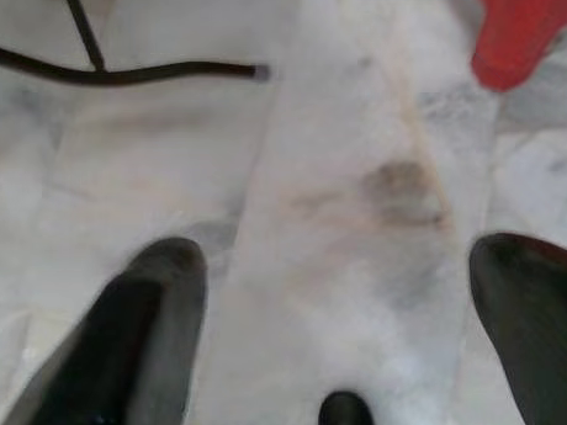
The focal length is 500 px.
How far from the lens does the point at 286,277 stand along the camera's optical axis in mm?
638

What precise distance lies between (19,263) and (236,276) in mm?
329

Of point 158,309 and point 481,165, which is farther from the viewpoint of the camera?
point 481,165

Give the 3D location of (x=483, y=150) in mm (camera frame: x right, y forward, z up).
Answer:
(260, 645, 80)

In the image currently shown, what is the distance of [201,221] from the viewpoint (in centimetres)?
67.7

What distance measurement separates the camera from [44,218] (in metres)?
0.73

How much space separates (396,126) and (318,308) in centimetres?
26.4

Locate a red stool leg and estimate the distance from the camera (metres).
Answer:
(525, 8), 0.525 metres

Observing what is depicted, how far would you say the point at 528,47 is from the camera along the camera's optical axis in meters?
0.58

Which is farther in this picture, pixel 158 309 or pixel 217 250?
pixel 217 250

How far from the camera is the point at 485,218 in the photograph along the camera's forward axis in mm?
624

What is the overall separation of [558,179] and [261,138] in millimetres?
388

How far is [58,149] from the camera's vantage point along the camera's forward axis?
30.17 inches

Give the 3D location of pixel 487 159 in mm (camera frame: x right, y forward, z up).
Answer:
(263, 641, 68)

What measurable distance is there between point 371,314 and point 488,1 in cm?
41.1

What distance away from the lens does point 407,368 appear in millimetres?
590

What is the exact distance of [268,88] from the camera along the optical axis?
72.2cm

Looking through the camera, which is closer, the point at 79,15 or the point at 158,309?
the point at 158,309
